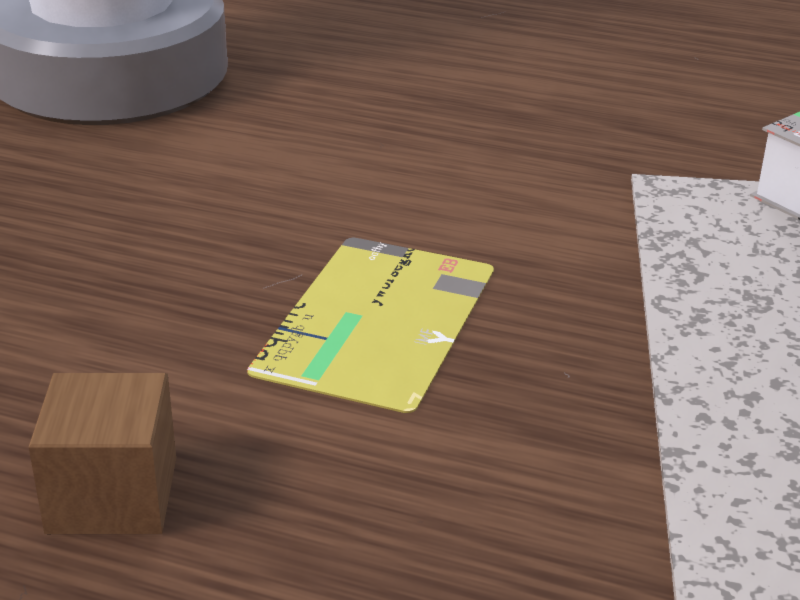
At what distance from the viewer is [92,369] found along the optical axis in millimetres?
398

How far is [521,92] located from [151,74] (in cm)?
15.7

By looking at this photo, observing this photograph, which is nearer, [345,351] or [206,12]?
[345,351]

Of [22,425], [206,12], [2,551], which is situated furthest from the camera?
[206,12]

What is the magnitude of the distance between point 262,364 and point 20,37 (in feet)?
0.670

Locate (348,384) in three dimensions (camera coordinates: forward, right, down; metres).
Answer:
(0.393, -0.015, 0.025)

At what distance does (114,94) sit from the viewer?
52.6 cm

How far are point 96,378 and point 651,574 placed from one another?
0.151m

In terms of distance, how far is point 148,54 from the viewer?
522 millimetres

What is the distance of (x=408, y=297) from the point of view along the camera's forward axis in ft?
1.419

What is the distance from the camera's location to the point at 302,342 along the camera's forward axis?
0.410 meters

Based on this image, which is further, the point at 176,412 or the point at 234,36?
the point at 234,36

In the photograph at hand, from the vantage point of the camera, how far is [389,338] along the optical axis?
1.355 ft

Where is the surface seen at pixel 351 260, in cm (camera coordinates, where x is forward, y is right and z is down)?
(45.1, -1.7, -1.4)

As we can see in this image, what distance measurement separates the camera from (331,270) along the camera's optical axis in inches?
17.54

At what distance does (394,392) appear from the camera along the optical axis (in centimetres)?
39.0

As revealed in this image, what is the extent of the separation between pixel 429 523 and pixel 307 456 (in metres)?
0.042
